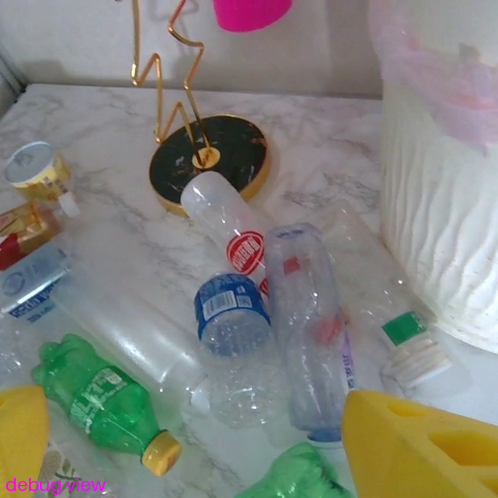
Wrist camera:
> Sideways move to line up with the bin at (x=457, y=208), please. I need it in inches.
right: 5.6
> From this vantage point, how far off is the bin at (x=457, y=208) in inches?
8.8
